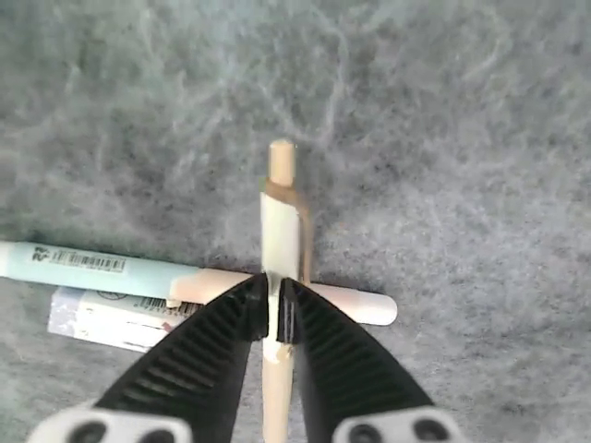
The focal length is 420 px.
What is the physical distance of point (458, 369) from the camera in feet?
0.600

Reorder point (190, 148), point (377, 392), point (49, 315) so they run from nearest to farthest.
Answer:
1. point (377, 392)
2. point (190, 148)
3. point (49, 315)

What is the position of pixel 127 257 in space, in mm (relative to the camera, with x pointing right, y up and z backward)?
(-58, -12, -138)

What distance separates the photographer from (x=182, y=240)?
13.6 centimetres

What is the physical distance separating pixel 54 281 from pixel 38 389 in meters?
0.077

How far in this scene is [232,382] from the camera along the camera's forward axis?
0.320 feet

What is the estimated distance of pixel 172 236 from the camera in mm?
135

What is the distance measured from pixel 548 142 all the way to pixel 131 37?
117mm

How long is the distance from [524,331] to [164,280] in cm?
14.2

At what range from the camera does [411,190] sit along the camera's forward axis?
0.422ft

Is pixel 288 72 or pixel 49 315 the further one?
pixel 49 315

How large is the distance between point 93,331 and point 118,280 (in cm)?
2.1

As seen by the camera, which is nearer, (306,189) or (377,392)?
(377,392)

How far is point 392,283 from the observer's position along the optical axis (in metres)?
0.151

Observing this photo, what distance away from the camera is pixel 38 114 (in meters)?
0.110

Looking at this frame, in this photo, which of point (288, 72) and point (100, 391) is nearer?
point (288, 72)

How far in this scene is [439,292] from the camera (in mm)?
155

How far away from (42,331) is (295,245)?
0.348 ft

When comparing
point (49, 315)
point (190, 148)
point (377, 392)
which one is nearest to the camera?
point (377, 392)

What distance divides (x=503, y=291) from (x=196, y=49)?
0.133 m

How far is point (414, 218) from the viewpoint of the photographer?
135 millimetres

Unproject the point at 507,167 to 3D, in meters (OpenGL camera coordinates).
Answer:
(0.061, 0.016, -0.126)

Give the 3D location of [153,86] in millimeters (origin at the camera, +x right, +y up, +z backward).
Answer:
(-39, 35, -107)
